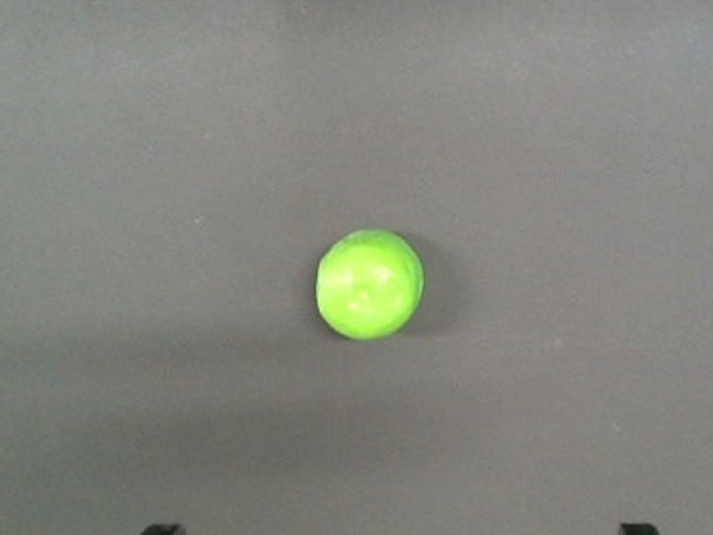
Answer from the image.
The depth of the spot at (460, 265) is 551 millimetres.
From the lens, the spot at (129, 138) is about 561 millimetres away.
The apple seen at (369, 284) is at a depth of 495 millimetres.
